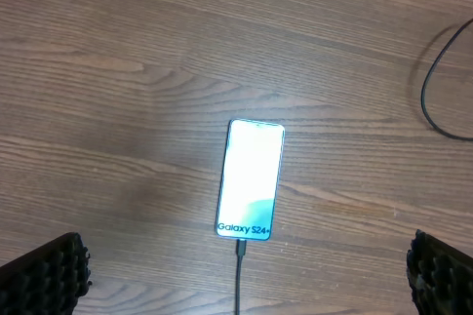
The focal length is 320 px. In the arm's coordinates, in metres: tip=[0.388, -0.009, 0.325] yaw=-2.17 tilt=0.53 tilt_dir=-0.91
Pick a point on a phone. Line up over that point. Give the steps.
Phone: at (252, 167)
Where the gripper would land: (192, 176)
Offset right in the image ≈ 0.079 m
Offset up in the image ≈ 0.013 m
Image right, in the arm's axes = (cos(yaw), sin(yaw)) = (cos(-2.17), sin(-2.17)) = (-0.564, -0.826)
Image up, in the arm's axes = (-sin(yaw), cos(yaw)) = (0.826, -0.564)
Move = offset right × image right + offset up × image up = 0.079 × (-0.564, -0.826) + 0.013 × (0.826, -0.564) = (-0.034, -0.073) m
Target = tip + move = (0.388, -0.009) + (-0.034, -0.073) = (0.354, -0.082) m
Length of the move = √((-0.034)² + (-0.073)²) = 0.081 m
Lined up to begin with (within 0.02 m)? 0.081 ≥ 0.02, so no
